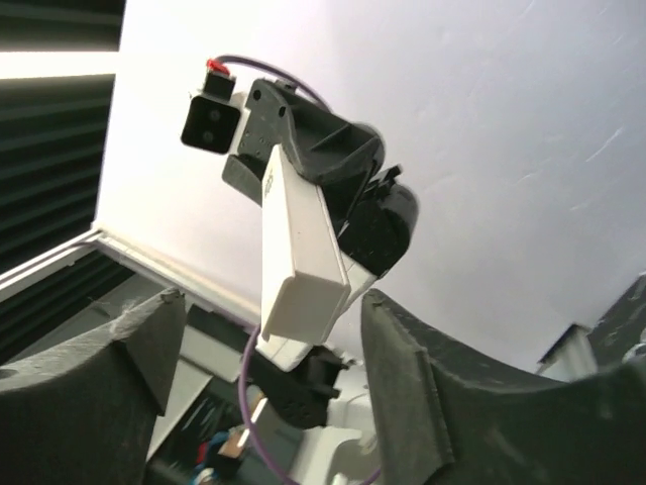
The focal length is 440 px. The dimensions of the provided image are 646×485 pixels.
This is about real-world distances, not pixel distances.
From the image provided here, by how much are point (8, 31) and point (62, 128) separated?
745 millimetres

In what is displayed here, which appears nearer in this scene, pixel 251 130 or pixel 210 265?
pixel 251 130

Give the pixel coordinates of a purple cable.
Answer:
(243,389)

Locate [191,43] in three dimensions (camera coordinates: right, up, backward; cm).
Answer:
(-22.9, 34.4, -74.3)

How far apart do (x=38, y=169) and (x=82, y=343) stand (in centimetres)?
344.3

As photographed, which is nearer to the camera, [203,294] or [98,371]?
[98,371]

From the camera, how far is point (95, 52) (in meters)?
2.894

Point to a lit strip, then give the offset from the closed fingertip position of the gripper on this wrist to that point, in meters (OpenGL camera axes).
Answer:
(35, 65), offset (-1.642, 1.043, -2.254)

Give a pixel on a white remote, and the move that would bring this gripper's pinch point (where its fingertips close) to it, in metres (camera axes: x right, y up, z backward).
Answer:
(300,258), offset (0.010, 0.014, -0.007)

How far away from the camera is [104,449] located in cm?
8.2

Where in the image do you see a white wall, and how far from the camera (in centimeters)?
(520, 121), 65.5 centimeters

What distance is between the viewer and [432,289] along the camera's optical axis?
2.607ft

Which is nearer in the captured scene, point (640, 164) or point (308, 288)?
point (308, 288)

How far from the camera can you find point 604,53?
59.8 centimetres

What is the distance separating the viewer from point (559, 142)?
25.67 inches

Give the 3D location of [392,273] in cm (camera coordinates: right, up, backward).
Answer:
(12.3, -5.6, -80.4)

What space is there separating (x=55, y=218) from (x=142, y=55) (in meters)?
3.024

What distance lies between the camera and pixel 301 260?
0.154 m

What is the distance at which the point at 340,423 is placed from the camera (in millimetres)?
527

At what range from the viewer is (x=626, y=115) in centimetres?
61.8

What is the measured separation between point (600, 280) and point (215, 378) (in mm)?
3051
